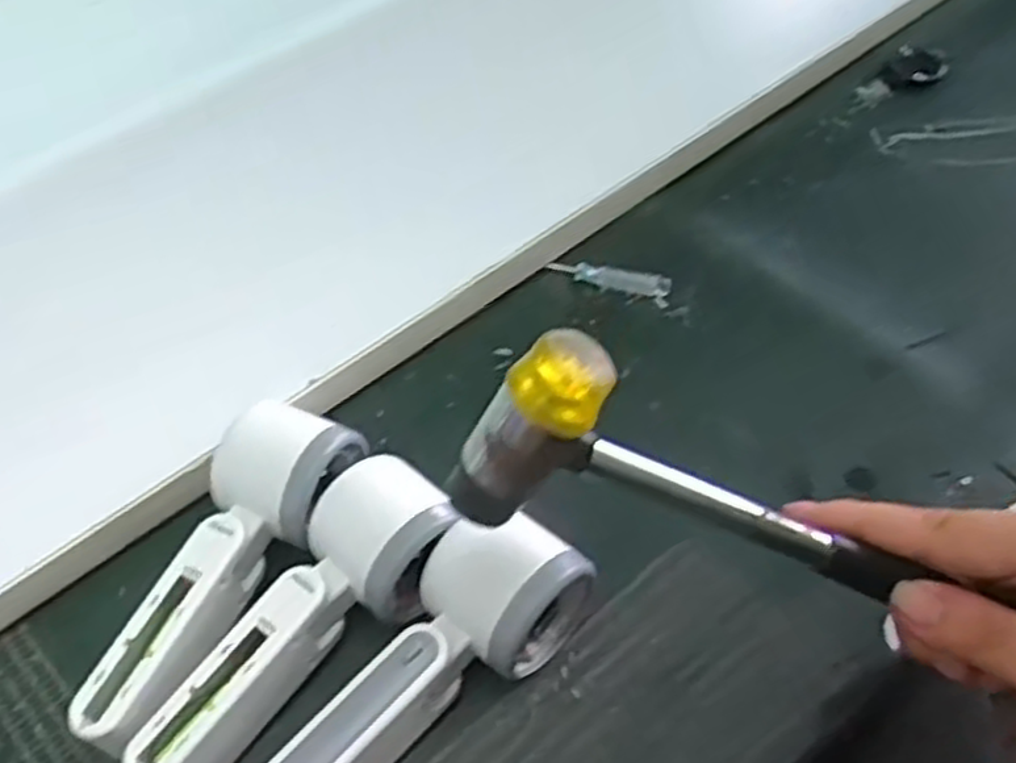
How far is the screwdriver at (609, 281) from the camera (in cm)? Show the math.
Opposite edges: (548, 265), (670, 292)
True size across the line of sight ≈ 7.4 cm
Apparent size = √((670 - 548)² + (292 - 265)²) = 125 px
Focal length ≈ 910 px
Distance = focal length × true size / apparent size = 910 × 7.4 / 125 = 53.9 cm
